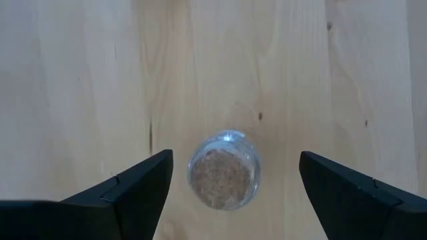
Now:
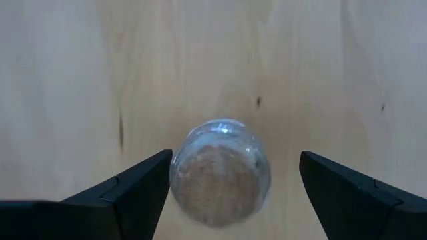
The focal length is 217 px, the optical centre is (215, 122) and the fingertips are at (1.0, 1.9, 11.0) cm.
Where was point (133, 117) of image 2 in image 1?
[161, 126]
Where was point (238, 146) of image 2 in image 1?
[236, 151]
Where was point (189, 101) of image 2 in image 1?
[204, 114]
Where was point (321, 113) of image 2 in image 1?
[313, 126]
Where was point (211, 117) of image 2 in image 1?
[222, 128]
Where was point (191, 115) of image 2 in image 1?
[206, 125]
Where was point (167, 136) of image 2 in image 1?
[186, 141]
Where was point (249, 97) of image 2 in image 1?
[253, 112]
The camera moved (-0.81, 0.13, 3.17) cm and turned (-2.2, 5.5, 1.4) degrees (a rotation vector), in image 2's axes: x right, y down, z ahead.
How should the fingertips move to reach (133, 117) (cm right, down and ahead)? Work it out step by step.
Match in image 1: (161, 126)
Lens distortion: small
With the camera's turn undone = (161, 126) rotated by (2.2, -5.5, -1.4) degrees = (138, 119)
Parallax in x = 138 - 133 = 5 px, too small to triangulate
Depth by eye ≈ 13.7 cm
Right of the camera = (x - centre x) × depth / focal length = (133 - 215) × 13.7 / 217 = -5.2 cm
Down from the camera = (y - centre y) × depth / focal length = (117 - 122) × 13.7 / 217 = -0.3 cm
Offset = (right, down, depth) - fingertips = (-5.2, -0.3, 13.7) - (1.0, 1.9, 11.0) = (-6.2, -2.2, 2.7) cm
Is that point where the fingertips would close? no
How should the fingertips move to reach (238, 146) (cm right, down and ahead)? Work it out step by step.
Match in image 1: (236, 151)
Lens distortion: small
With the camera's turn undone = (236, 151) rotated by (2.2, -5.5, -1.4) degrees = (216, 142)
Parallax in x = 216 - 238 = -22 px
Pixels from centre = 216 - 215 = 1 px
Depth = (focal length × move right - pixels from centre × move ahead) / parallax = (217 × (-0.81) - 1 × 3.17) / (-22) = (-175.77 - 3.17) / (-22) = -178.94 / (-22) = 8.1 cm
Right of the camera = (x - centre x) × depth / focal length = (238 - 215) × 8.1 / 217 = 0.9 cm
Down from the camera = (y - centre y) × depth / focal length = (146 - 122) × 8.1 / 217 = 0.9 cm
Offset = (right, down, depth) - fingertips = (0.9, 0.9, 8.1) - (1.0, 1.9, 11.0) = (-0.1, -1.0, -2.9) cm
Is that point where the fingertips would close? no
